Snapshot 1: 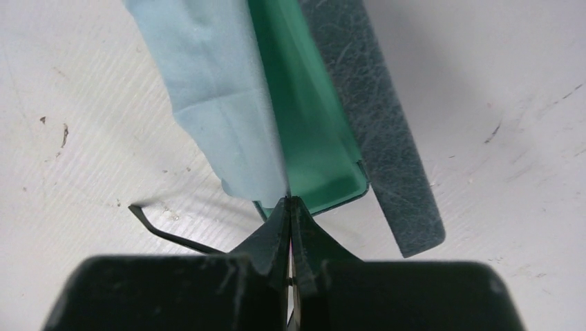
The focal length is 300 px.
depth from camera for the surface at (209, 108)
168mm.
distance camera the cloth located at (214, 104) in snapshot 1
Somewhere near 165mm.
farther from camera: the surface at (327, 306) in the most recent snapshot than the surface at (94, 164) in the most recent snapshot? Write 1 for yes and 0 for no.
0
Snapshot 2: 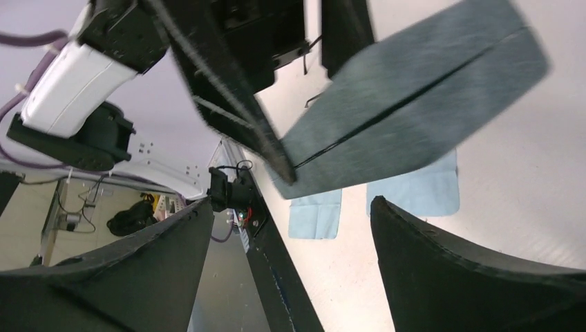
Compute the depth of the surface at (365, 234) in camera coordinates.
About 444mm from the camera.
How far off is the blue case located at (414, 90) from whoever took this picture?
Depth: 78mm.
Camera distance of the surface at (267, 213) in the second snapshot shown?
Looks like 658mm.
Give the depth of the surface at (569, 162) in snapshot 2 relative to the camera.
I'd say 279mm.
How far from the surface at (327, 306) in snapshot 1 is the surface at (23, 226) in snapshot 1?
It's about 300mm.
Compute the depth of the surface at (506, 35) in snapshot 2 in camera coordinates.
Around 87mm.
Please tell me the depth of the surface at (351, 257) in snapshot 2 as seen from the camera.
Somewhere near 454mm.
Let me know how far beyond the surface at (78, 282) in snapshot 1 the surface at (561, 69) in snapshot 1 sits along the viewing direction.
The surface at (561, 69) in snapshot 1 is 124mm farther back.
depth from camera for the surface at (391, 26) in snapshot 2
Approximately 494mm.
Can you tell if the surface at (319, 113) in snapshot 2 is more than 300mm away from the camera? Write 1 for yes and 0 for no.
0
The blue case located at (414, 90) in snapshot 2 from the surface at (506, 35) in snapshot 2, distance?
I get 37mm.
